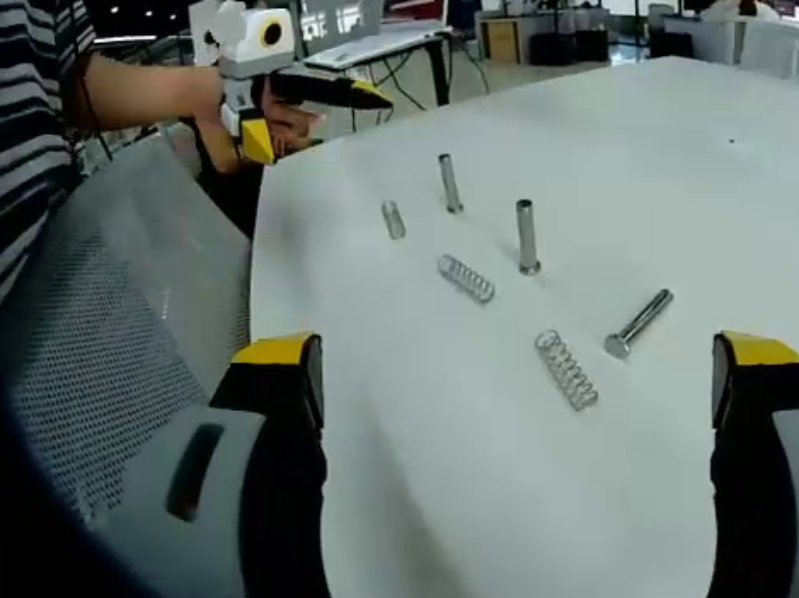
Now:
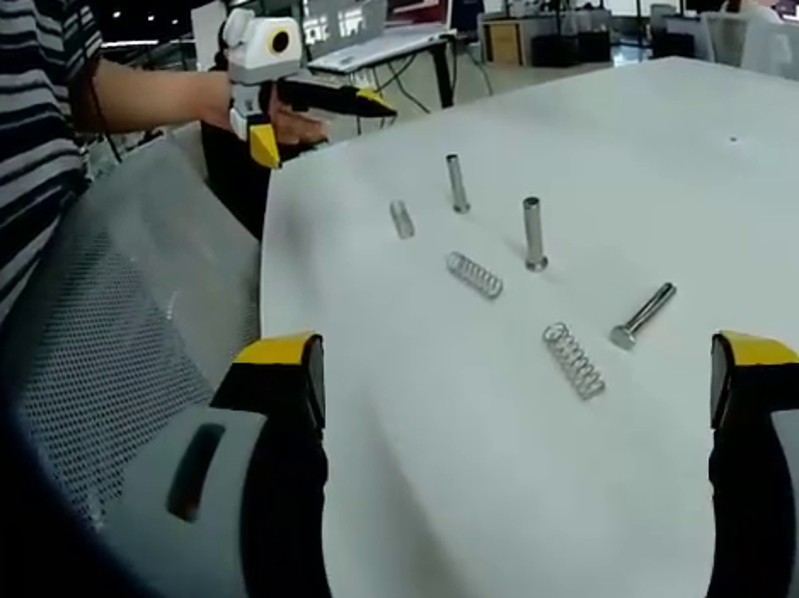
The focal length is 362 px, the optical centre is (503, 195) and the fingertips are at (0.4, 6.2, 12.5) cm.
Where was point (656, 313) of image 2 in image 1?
[651, 320]
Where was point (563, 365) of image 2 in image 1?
[555, 374]
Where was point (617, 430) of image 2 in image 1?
[613, 438]
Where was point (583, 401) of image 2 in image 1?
[576, 411]
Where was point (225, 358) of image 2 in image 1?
[220, 359]
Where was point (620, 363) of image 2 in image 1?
[615, 373]
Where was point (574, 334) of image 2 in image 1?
[567, 342]
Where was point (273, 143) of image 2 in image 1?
[266, 139]
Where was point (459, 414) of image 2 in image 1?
[451, 419]
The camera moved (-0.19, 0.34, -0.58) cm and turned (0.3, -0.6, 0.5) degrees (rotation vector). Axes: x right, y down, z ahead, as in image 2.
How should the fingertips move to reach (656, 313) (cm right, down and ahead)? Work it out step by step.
Same point in image 1: (651, 320)
Lens distortion: too large to triangulate
Estimated depth ≈ 22.4 cm
Right of the camera ≈ 10.5 cm
Down from the camera ≈ 8.1 cm
From the fingertips = (right, down, depth) − fingertips = (10.5, 8.1, 22.4) − (0.4, 6.2, 12.5) = (10.1, 1.9, 9.9) cm
Between the fingers? no
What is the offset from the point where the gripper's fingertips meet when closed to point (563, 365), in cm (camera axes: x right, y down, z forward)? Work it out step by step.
Same point in image 1: (555, 374)
Lens distortion: too large to triangulate
Estimated depth ≈ 19.8 cm
Right of the camera ≈ 3.6 cm
Down from the camera ≈ 10.2 cm
From the fingertips = (right, down, depth) − fingertips = (3.6, 10.2, 19.8) − (0.4, 6.2, 12.5) = (3.2, 4.0, 7.3) cm
Between the fingers? no
